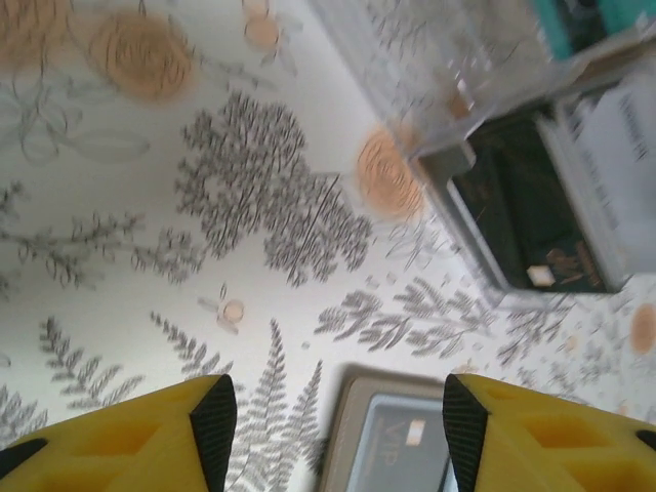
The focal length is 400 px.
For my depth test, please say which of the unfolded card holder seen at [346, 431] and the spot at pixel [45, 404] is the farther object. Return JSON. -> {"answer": "unfolded card holder seen at [346, 431]"}
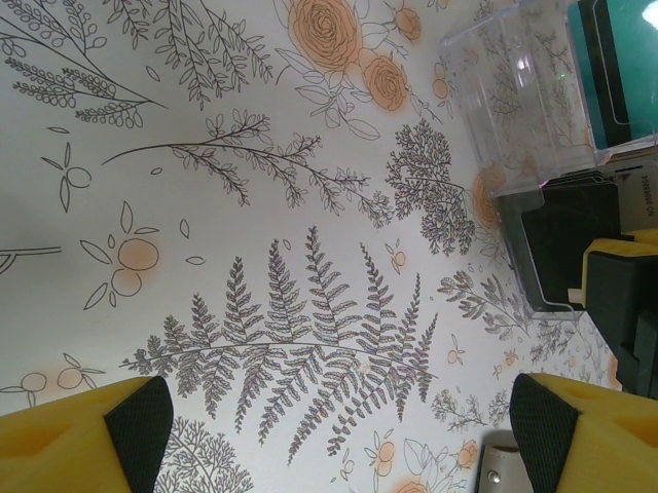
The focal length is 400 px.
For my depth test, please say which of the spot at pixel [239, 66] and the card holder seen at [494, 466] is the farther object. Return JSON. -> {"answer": "card holder seen at [494, 466]"}
